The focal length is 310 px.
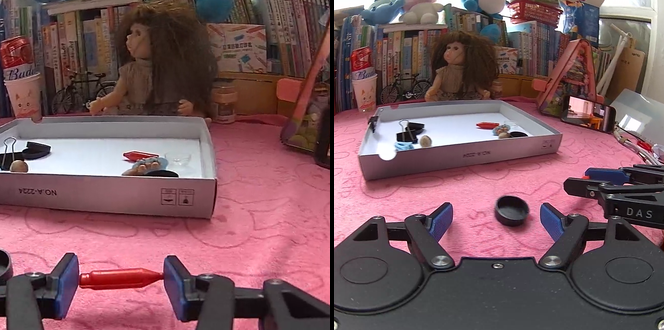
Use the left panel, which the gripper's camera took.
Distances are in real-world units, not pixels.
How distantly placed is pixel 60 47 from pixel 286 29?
1.568 ft

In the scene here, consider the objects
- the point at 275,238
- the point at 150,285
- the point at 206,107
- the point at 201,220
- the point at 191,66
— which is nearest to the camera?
the point at 150,285

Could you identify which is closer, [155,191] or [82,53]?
[155,191]

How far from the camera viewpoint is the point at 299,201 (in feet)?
0.93

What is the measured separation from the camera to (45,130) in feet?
1.54

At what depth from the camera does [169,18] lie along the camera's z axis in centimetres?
46.4

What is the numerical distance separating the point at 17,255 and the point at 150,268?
9.7cm

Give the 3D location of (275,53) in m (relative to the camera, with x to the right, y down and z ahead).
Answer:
(0.225, -0.221, 0.562)

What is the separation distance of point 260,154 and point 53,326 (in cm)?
34.3

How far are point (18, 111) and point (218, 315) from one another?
618 mm

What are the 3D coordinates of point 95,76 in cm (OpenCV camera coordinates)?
(-14.6, -19.2, 64.3)

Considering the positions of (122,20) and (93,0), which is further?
(93,0)

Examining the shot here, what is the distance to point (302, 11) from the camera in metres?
0.54

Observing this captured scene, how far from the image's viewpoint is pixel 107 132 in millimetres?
463

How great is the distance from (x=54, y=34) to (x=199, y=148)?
43.4 cm

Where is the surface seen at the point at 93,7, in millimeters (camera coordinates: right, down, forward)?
(-141, -340, 595)

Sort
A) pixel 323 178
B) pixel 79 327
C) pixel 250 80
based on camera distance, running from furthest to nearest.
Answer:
pixel 250 80 → pixel 323 178 → pixel 79 327

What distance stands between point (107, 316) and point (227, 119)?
45.5 cm

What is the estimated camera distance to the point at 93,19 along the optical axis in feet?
2.00

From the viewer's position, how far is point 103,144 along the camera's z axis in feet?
1.42

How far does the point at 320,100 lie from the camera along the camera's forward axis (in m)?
0.39

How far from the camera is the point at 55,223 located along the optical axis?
0.24 meters

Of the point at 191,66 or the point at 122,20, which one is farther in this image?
the point at 122,20
